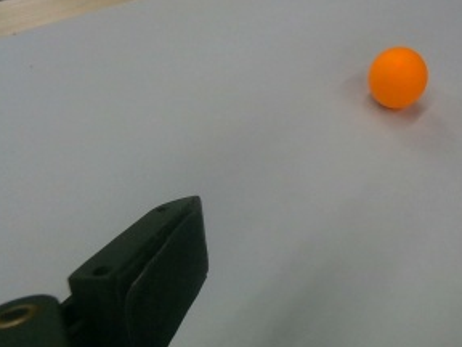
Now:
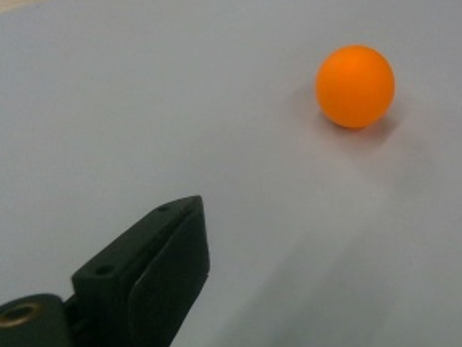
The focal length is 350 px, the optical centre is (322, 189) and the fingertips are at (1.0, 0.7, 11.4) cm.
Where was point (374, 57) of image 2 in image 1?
[414, 56]
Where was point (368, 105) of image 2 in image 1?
[406, 91]
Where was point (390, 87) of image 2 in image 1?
[424, 79]
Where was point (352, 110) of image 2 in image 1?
[395, 93]
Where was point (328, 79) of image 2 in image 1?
[378, 71]
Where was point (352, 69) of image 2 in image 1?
[397, 64]
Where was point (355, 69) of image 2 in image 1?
[399, 65]
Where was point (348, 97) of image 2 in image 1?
[394, 84]
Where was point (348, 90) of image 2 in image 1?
[394, 78]
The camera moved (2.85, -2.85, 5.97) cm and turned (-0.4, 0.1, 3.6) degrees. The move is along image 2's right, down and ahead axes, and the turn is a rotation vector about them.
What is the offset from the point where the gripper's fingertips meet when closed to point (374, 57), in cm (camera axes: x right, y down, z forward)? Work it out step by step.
In image 1: (414, 56)
Lens distortion: small
Without the rotation = (414, 56) rotated by (0.4, -0.1, -3.6) degrees = (405, 48)
Shift in x = 405 - 374 = 31 px
Pixels from centre = 405 - 322 = 83 px
Depth = (focal length * move right - pixels from centre * move ahead) / shift = (350 * 2.85 - 83 * 5.97) / 31 = (997.5 - 495.51) / 31 = 501.99 / 31 = 16.2 cm
Right of the camera = (x - centre x) * depth / focal length = (374 - 322) * 16.2 / 350 = 2.4 cm
Down from the camera = (y - centre y) * depth / focal length = (57 - 189) * 16.2 / 350 = -6.1 cm
Offset = (right, down, depth) - fingertips = (2.4, -6.1, 16.2) - (1.0, 0.7, 11.4) = (1.4, -6.8, 4.8) cm
Between the fingers? no
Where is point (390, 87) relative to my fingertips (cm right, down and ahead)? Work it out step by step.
In image 1: (424, 79)
Lens distortion: small
Without the rotation = (424, 79) rotated by (0.4, -0.1, -3.6) degrees = (416, 70)
Shift in x = 416 - 390 = 26 px
Pixels from centre = 416 - 322 = 94 px
Depth = (focal length * move right - pixels from centre * move ahead) / shift = (350 * 2.85 - 94 * 5.97) / 26 = (997.5 - 561.18) / 26 = 436.32 / 26 = 16.8 cm
Right of the camera = (x - centre x) * depth / focal length = (390 - 322) * 16.8 / 350 = 3.3 cm
Down from the camera = (y - centre y) * depth / focal length = (87 - 189) * 16.8 / 350 = -4.9 cm
Offset = (right, down, depth) - fingertips = (3.3, -4.9, 16.8) - (1.0, 0.7, 11.4) = (2.3, -5.6, 5.4) cm
Between the fingers? no
